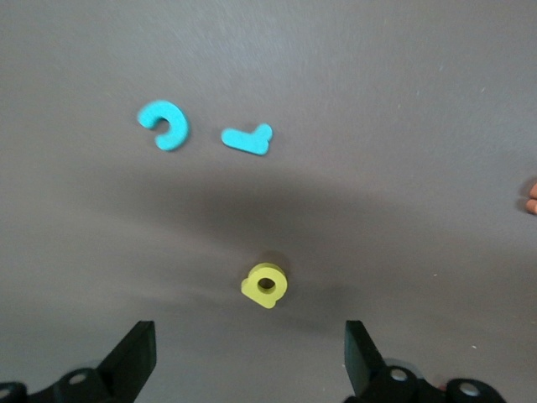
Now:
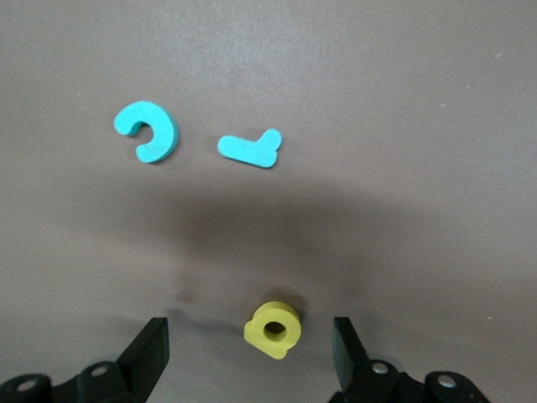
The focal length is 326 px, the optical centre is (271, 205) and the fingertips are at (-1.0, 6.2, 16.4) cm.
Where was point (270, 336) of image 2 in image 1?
[262, 289]
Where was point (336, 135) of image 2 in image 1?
[316, 129]
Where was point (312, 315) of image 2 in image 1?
[297, 274]
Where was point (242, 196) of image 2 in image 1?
[240, 178]
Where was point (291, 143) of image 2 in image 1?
[280, 135]
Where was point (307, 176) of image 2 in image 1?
[292, 162]
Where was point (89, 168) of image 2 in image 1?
[116, 154]
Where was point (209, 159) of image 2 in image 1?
[213, 147]
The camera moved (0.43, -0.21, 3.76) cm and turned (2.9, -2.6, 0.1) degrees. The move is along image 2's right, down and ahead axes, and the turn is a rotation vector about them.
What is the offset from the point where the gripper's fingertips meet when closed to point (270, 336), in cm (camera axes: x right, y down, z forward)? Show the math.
Same point in image 1: (262, 289)
Lens distortion: small
Without the rotation = (262, 289) rotated by (-2.9, 2.6, -0.1) degrees = (277, 307)
Disparity in y = 307 - 336 = -29 px
Pixels from centre = 307 - 205 = 102 px
Depth = (focal length * move down - pixels from centre * move ahead) / disparity = (326 * (-0.21) - 102 * 3.76) / (-29) = (-68.46 - 383.52) / (-29) = -451.98 / (-29) = 15.6 cm
Right of the camera = (x - centre x) * depth / focal length = (270 - 271) * 15.6 / 326 = 0.0 cm
Down from the camera = (y - centre y) * depth / focal length = (336 - 205) * 15.6 / 326 = 6.3 cm
From the fingertips = (right, down, depth) - fingertips = (0.0, 6.3, 15.6) - (-1.0, 6.2, 16.4) = (1.0, 0.1, -0.8) cm
Between the fingers? yes
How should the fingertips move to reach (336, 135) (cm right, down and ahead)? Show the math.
Same point in image 1: (316, 129)
Lens distortion: small
Without the rotation = (316, 129) rotated by (-2.9, 2.6, -0.1) degrees = (331, 146)
Disparity in y = 146 - 135 = 11 px
Pixels from centre = 146 - 205 = -59 px
Depth = (focal length * move down - pixels from centre * move ahead) / disparity = (326 * (-0.21) - (-59) * 3.76) / 11 = (-68.46 - (-221.84)) / 11 = 153.38 / 11 = 13.9 cm
Right of the camera = (x - centre x) * depth / focal length = (336 - 271) * 13.9 / 326 = 2.8 cm
Down from the camera = (y - centre y) * depth / focal length = (135 - 205) * 13.9 / 326 = -3.0 cm
From the fingertips = (right, down, depth) - fingertips = (2.8, -3.0, 13.9) - (-1.0, 6.2, 16.4) = (3.8, -9.2, -2.5) cm
Between the fingers? no
